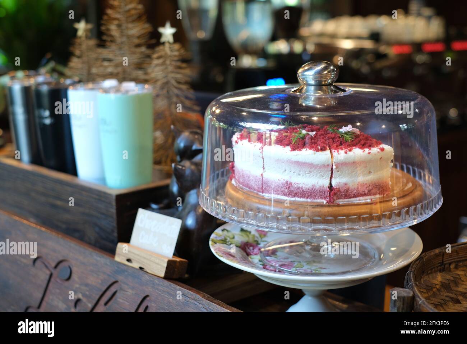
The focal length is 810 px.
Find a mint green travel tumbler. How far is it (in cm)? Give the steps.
Position in the image: (126, 134)
Edges: (125, 82), (128, 187)
Apparent size = √((128 - 125)² + (187 - 82)²) = 105 px
Physical size ≈ 16.4 cm
Distance from the camera = focal length × physical size / apparent size = 810 × 16.4 / 105 = 126.5 cm
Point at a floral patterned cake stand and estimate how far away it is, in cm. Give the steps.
Position in the image: (314, 270)
Edges: (211, 249), (415, 258)
Apparent size = √((415 - 211)² + (258 - 249)²) = 204 px
Physical size ≈ 27.7 cm
Distance from the camera = focal length × physical size / apparent size = 810 × 27.7 / 204 = 110.0 cm
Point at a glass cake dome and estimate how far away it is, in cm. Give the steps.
Position in the image: (320, 157)
Edges: (205, 157), (437, 157)
Apparent size = 437 - 205 = 232 px
Physical size ≈ 30.8 cm
Distance from the camera = focal length × physical size / apparent size = 810 × 30.8 / 232 = 107.5 cm
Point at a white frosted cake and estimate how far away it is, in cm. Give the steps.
Position in the image: (311, 163)
Edges: (234, 160), (390, 167)
Apparent size = √((390 - 234)² + (167 - 160)²) = 156 px
Physical size ≈ 20.5 cm
Distance from the camera = focal length × physical size / apparent size = 810 × 20.5 / 156 = 106.4 cm
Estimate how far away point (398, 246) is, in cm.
111.9
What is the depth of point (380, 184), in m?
1.075
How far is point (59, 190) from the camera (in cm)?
139.8
